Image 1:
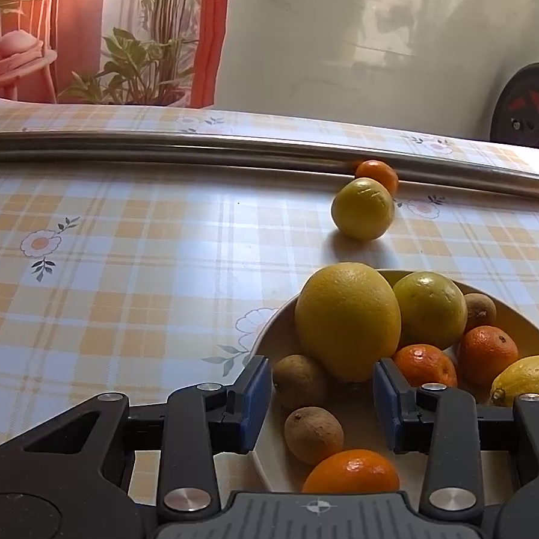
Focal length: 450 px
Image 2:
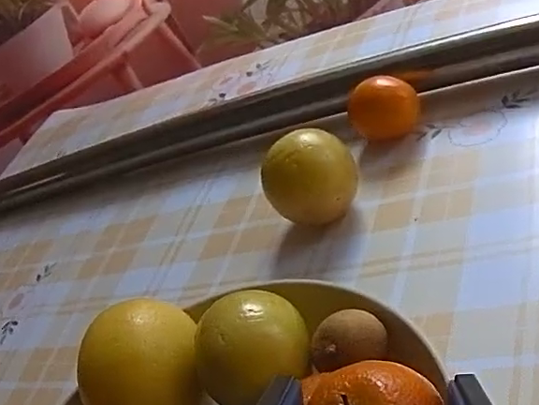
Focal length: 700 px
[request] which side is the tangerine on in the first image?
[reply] Right.
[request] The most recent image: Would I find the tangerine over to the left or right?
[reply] Right.
